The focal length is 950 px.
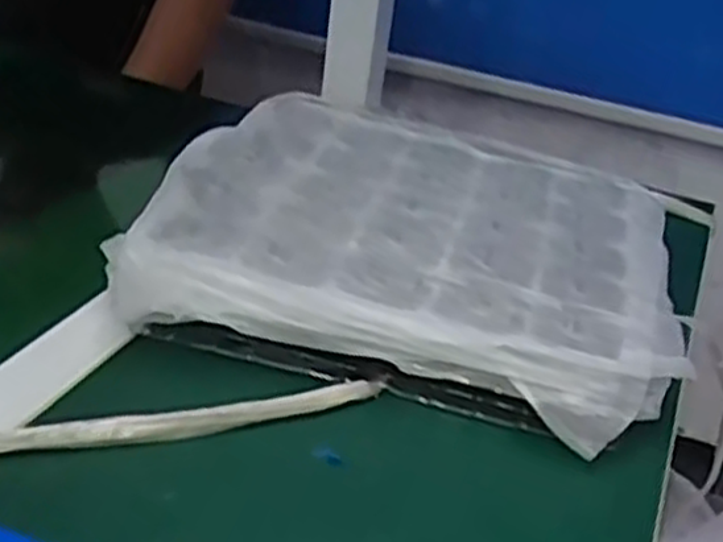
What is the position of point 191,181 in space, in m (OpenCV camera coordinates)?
(-0.098, -0.052, 0.563)

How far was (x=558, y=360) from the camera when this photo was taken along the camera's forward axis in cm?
46.3

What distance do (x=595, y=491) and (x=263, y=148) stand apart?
303 millimetres

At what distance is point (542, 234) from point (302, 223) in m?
0.141

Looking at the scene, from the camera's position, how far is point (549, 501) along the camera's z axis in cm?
44.9

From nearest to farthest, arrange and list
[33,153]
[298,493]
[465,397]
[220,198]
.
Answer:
1. [298,493]
2. [465,397]
3. [220,198]
4. [33,153]

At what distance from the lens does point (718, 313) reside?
44.13 inches

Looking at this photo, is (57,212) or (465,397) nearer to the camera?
(465,397)

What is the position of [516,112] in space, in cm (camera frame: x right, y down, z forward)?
(17.8, -18.2, 108.6)

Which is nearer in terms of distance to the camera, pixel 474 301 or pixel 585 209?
pixel 474 301

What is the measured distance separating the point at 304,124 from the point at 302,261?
0.169 metres

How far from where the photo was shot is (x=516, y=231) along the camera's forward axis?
559 millimetres

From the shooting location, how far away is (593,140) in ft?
3.463

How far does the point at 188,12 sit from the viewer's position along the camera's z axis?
3.811ft

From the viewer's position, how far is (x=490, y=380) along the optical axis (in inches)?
18.63

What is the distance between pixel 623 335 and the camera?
48.1 centimetres

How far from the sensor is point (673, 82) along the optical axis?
916 millimetres

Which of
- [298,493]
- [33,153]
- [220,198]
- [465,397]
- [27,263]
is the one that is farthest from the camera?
[33,153]

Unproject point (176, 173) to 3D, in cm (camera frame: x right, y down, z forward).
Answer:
(-10.7, -5.7, 56.4)

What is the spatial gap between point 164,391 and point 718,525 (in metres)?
0.388

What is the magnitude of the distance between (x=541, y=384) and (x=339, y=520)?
121mm

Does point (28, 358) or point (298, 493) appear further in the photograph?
point (28, 358)

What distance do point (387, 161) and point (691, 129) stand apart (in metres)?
0.474
